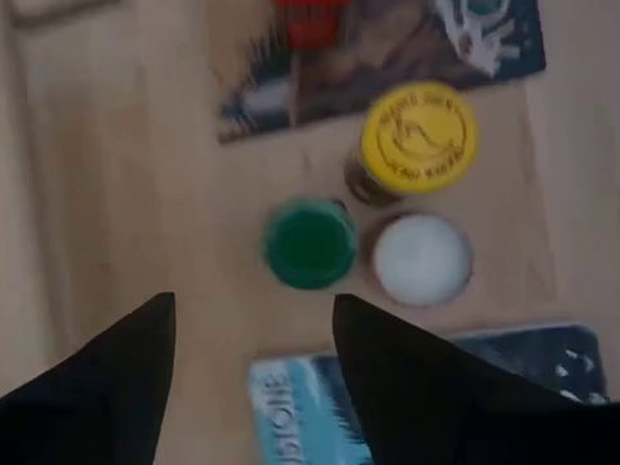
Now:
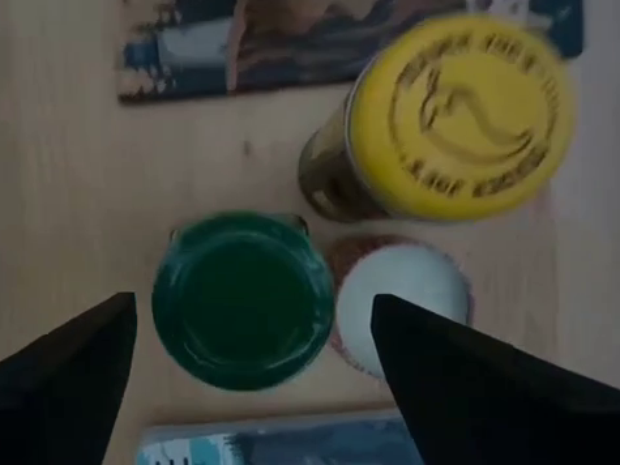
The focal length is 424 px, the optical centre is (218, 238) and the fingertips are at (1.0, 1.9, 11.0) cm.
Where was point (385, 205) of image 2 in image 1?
[387, 190]
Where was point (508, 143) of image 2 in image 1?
[442, 148]
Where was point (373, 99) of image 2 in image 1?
[369, 134]
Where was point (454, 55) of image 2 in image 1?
[408, 107]
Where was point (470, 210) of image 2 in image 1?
[427, 186]
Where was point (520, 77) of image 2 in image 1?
[445, 115]
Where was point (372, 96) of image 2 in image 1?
[368, 132]
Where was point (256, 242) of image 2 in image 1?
[311, 217]
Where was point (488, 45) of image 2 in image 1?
[425, 100]
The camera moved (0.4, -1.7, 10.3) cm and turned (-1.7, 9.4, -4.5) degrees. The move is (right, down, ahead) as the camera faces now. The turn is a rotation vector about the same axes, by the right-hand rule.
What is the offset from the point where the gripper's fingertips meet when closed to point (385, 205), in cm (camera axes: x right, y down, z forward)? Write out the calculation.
In image 1: (387, 190)
Lens distortion: small
Without the rotation = (387, 190) rotated by (1.7, -9.4, 4.5) degrees = (315, 190)
Disparity in x = 315 - 385 = -70 px
Pixels from centre = 315 - 218 = 97 px
Depth = (focal length * move right - pixels from centre * move ahead) / disparity = (424 * 0.4 - 97 * 10.3) / (-70) = (169.6 - 999.1) / (-70) = -829.5 / (-70) = 11.8 cm
Right of the camera = (x - centre x) * depth / focal length = (385 - 218) * 11.8 / 424 = 4.6 cm
Down from the camera = (y - centre y) * depth / focal length = (205 - 238) * 11.8 / 424 = -0.9 cm
Offset = (right, down, depth) - fingertips = (4.6, -0.9, 11.8) - (1.0, 1.9, 11.0) = (3.6, -2.8, 0.8) cm
Between the fingers? no
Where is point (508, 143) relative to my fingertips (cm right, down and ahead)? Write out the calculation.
In image 1: (442, 148)
Lens distortion: small
Without the rotation = (442, 148) rotated by (1.7, -9.4, 4.5) degrees = (367, 156)
Disparity in x = 367 - 508 = -141 px
Pixels from centre = 367 - 218 = 149 px
Depth = (focal length * move right - pixels from centre * move ahead) / disparity = (424 * 0.4 - 149 * 10.3) / (-141) = (169.6 - 1534.7) / (-141) = -1365.1 / (-141) = 9.7 cm
Right of the camera = (x - centre x) * depth / focal length = (508 - 218) * 9.7 / 424 = 6.6 cm
Down from the camera = (y - centre y) * depth / focal length = (143 - 238) * 9.7 / 424 = -2.2 cm
Offset = (right, down, depth) - fingertips = (6.6, -2.2, 9.7) - (1.0, 1.9, 11.0) = (5.6, -4.1, -1.3) cm
Between the fingers? no
